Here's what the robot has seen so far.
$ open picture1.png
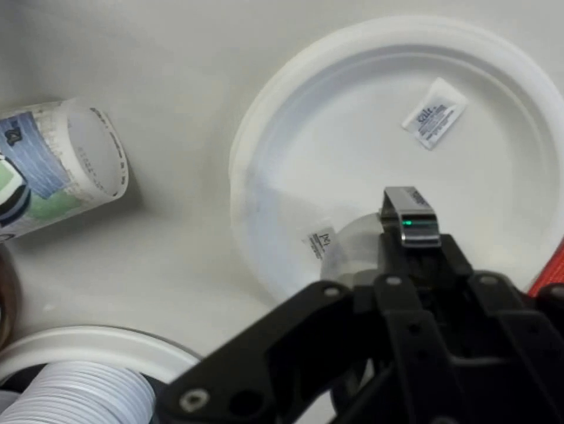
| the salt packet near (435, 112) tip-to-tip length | 0.038 meters. |
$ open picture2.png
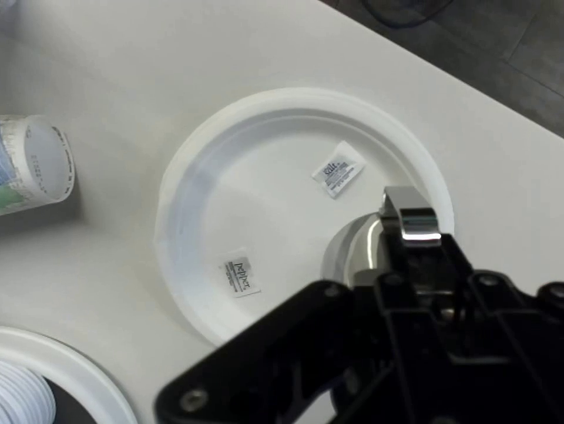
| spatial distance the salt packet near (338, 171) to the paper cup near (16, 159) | 0.210 meters. |
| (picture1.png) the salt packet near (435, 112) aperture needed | 0.026 meters. |
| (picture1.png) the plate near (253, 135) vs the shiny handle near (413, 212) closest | The shiny handle. |
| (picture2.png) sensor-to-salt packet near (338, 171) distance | 0.327 meters. |
